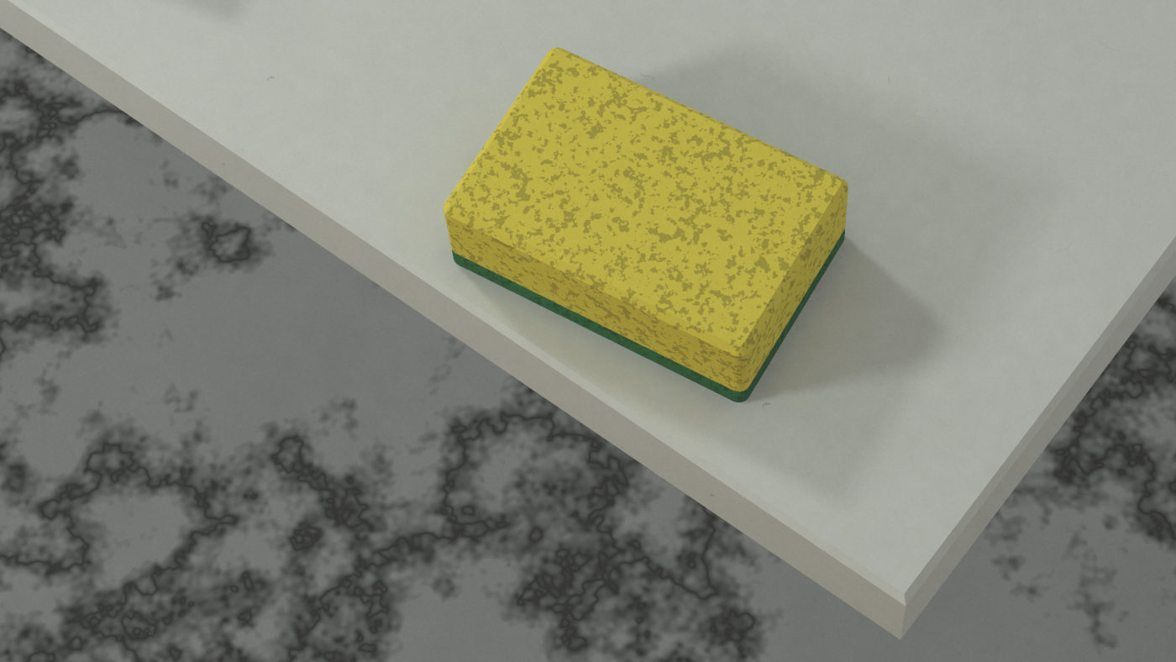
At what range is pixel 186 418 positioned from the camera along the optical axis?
1603 millimetres

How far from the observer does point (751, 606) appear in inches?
60.21

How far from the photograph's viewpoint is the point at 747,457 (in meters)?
0.732

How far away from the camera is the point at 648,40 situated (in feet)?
2.613

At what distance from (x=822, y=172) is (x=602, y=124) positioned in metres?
0.064

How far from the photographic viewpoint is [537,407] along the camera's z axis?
1594mm

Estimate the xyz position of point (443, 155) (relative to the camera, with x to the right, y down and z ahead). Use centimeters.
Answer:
(-4.3, -5.2, 78.2)

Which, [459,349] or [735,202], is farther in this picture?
[459,349]

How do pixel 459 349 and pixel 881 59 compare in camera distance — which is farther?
pixel 459 349

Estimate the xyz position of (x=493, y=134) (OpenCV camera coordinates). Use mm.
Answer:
(-27, -56, 748)

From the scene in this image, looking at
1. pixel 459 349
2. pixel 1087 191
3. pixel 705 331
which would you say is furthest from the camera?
pixel 459 349

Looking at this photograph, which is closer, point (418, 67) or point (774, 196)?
point (774, 196)

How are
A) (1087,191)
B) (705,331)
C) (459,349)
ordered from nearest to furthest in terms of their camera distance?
(705,331), (1087,191), (459,349)

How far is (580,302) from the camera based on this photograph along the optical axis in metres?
0.739

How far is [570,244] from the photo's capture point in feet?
2.392

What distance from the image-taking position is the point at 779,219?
729mm

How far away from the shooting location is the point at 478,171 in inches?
29.18

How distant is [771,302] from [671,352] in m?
0.034

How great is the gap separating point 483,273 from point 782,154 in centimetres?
9.3

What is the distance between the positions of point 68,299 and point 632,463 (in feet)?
1.218

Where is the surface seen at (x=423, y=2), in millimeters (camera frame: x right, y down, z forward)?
(-50, -100, 807)

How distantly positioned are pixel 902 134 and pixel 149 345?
92.8 cm

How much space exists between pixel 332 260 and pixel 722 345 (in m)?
0.956
